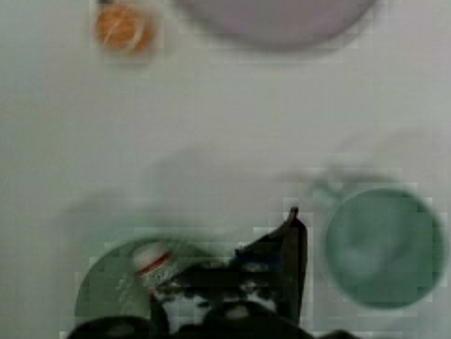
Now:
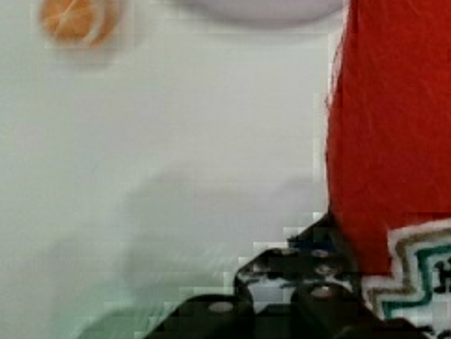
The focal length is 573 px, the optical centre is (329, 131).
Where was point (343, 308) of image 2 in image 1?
on the gripper
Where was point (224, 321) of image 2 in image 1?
on the gripper
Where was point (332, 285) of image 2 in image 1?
on the gripper
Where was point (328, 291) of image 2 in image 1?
on the gripper
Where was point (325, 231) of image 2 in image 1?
on the gripper
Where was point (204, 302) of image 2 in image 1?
on the gripper
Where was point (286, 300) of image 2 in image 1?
on the gripper
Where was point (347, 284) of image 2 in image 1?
on the gripper
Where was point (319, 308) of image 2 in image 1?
on the gripper
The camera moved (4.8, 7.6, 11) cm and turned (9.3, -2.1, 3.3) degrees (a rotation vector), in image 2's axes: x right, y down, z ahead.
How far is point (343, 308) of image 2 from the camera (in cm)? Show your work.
Same point in image 1: it moves with the camera, so can't triangulate
Depth by eye ≈ 10.1 cm
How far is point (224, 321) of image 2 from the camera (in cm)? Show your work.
Same point in image 1: it moves with the camera, so can't triangulate
Depth by eye ≈ 9.9 cm
